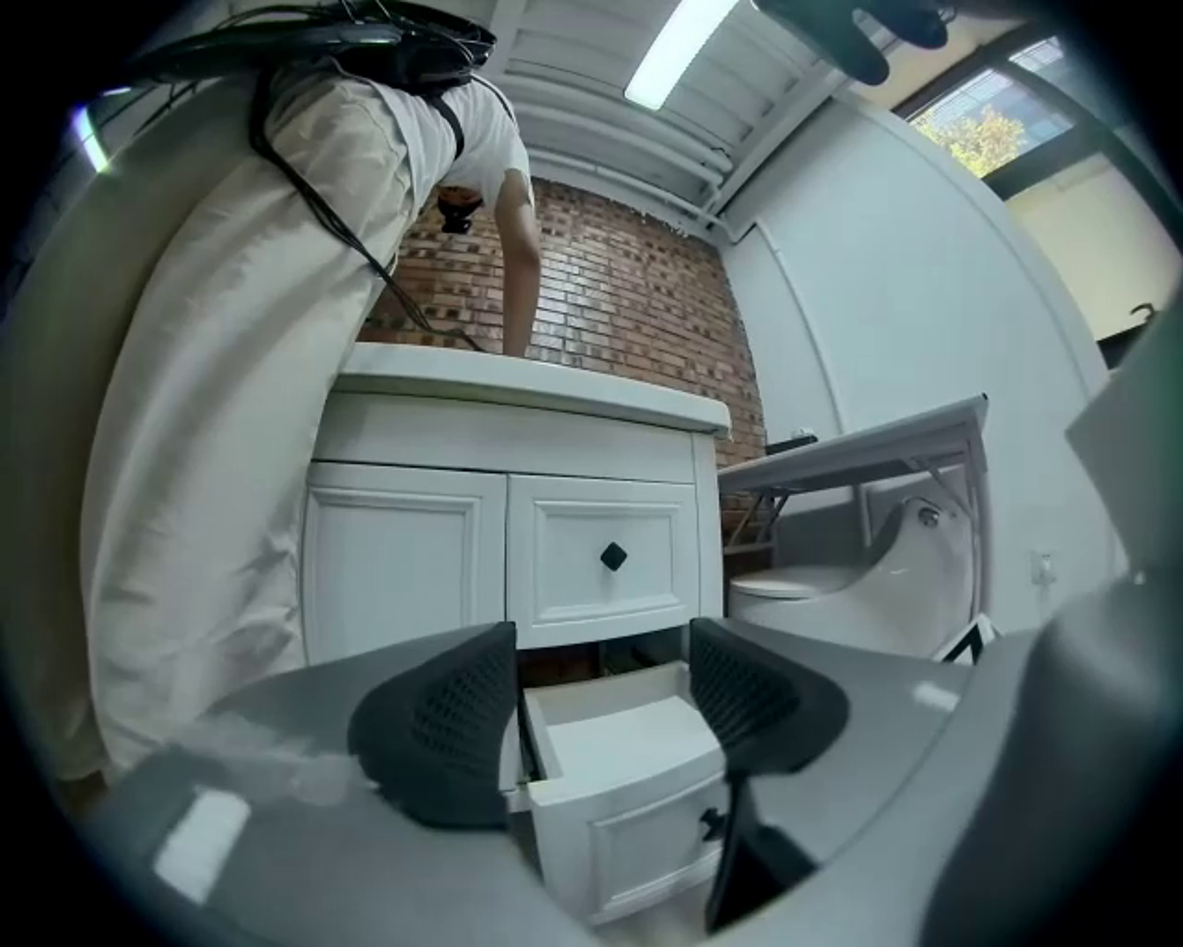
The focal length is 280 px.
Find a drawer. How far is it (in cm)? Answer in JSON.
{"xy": [564, 596], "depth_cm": 34.0}
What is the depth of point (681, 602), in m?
0.39
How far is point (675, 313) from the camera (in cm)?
114.2
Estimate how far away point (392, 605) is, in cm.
26.7
